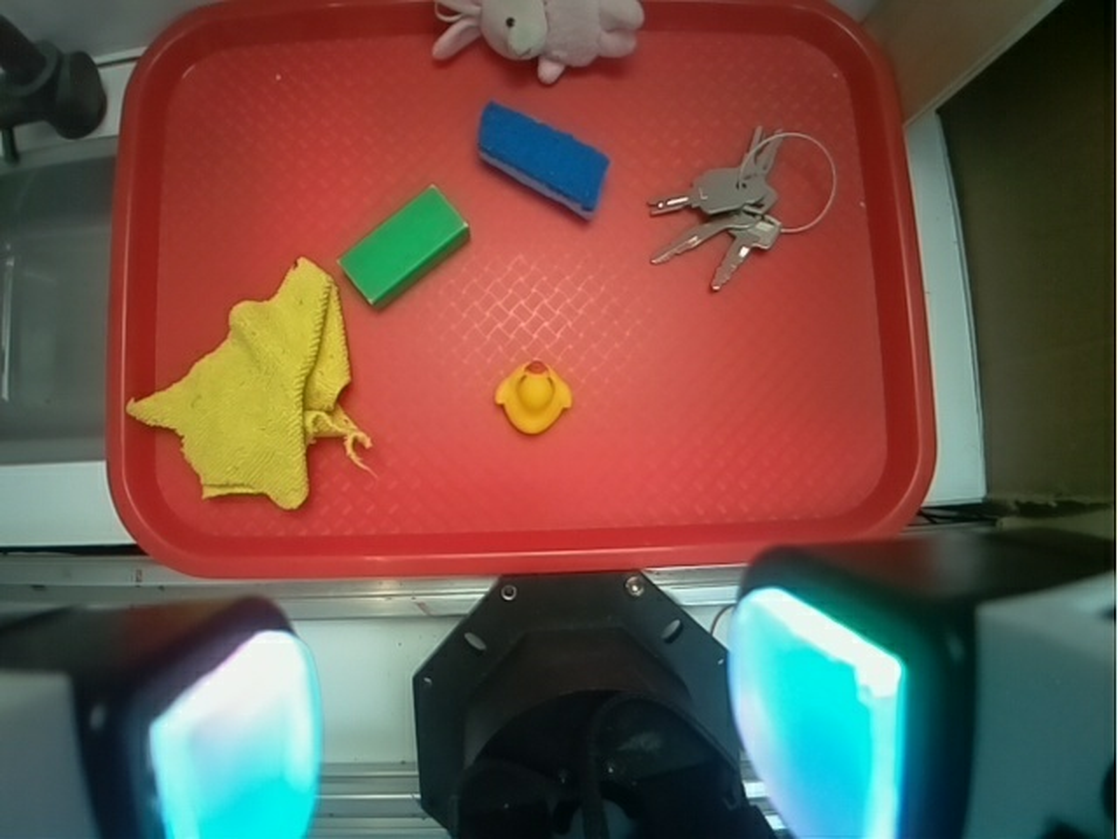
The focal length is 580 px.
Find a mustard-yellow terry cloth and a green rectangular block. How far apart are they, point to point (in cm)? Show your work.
Mustard-yellow terry cloth: pixel (254, 395), depth ≈ 25.5 cm
Green rectangular block: pixel (402, 247), depth ≈ 26.7 cm
Gap across the image ≈ 9.5 cm
Depth gap = 26.7 - 25.5 = 1.2 cm
Distance = √(gap across the image² + depth gap²) = √(9.5² + 1.2²) = 9.6 cm
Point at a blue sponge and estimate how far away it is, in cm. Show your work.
Location: (544, 158)
Opposite edges: (480, 122), (602, 191)
Span in pixels = √((602 - 480)² + (191 - 122)²) = 140 px
True span ≈ 6.8 cm
Depth = focal length × true span / span in pixels = 580 × 6.8 / 140 = 28.2 cm
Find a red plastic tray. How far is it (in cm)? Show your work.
Location: (699, 472)
Opposite edges: (112, 289), (921, 289)
Span in pixels = 921 - 112 = 809 px
True span ≈ 39.6 cm
Depth = focal length × true span / span in pixels = 580 × 39.6 / 809 = 28.4 cm
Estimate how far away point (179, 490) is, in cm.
27.4
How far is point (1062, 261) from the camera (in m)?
0.237
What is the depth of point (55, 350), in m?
0.283
